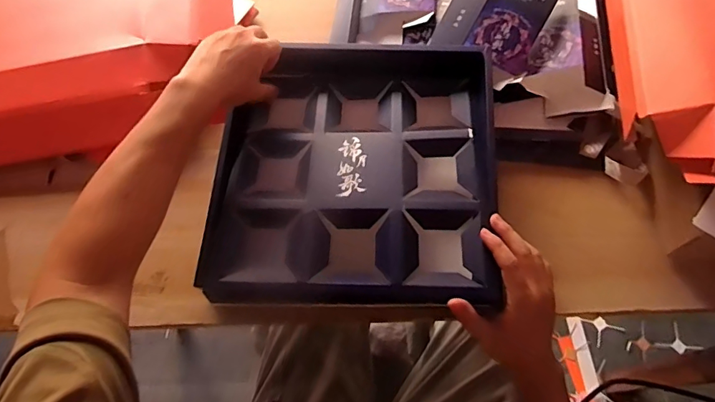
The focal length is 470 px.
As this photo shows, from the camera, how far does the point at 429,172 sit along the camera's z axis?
57.0 centimetres

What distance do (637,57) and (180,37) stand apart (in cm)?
58.4

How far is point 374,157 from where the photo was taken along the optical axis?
1.877ft

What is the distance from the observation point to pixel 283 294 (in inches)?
20.03

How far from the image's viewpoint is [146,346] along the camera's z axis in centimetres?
128.0

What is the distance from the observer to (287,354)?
70.5 cm

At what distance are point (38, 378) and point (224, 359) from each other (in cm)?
94.9

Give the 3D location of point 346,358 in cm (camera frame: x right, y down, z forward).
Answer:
(-1.6, 24.0, 73.2)

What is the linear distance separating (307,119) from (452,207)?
0.760 ft

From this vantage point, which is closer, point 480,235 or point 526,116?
point 480,235

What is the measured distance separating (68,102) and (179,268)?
0.288m

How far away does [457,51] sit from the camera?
61.6 cm

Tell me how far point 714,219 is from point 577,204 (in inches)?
6.88

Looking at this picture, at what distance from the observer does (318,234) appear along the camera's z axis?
53.4 cm

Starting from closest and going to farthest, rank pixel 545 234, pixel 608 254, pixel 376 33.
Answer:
pixel 608 254
pixel 545 234
pixel 376 33

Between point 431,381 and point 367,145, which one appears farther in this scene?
point 431,381

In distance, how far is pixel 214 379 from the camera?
1248 millimetres

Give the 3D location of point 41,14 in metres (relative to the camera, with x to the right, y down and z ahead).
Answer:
(-0.461, -0.273, 0.687)

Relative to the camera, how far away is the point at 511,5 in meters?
0.638

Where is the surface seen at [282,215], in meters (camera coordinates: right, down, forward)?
(-0.087, 0.016, 0.547)

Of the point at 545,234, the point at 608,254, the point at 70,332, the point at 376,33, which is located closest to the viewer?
the point at 70,332

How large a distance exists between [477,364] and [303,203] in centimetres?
40.5

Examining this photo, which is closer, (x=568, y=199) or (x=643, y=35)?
(x=643, y=35)
